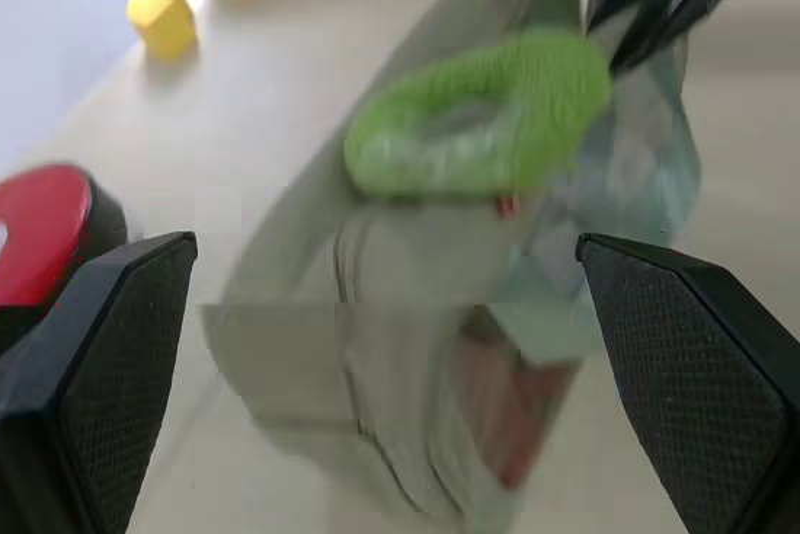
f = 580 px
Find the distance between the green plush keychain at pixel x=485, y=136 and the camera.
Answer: About 15.3 centimetres.
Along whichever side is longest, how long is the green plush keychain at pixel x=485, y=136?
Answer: About 7.5 centimetres.
